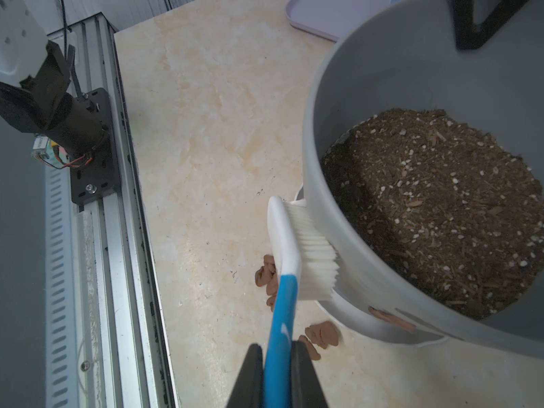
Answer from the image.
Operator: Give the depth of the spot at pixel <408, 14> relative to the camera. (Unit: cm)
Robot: 15.5
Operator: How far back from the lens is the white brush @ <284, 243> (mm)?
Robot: 113
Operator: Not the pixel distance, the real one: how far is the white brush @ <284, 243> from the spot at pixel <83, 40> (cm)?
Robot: 61.8
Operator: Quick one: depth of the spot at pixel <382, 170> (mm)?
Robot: 189
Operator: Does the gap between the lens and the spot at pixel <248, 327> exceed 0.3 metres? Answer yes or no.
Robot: No.
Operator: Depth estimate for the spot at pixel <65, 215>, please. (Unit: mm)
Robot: 334
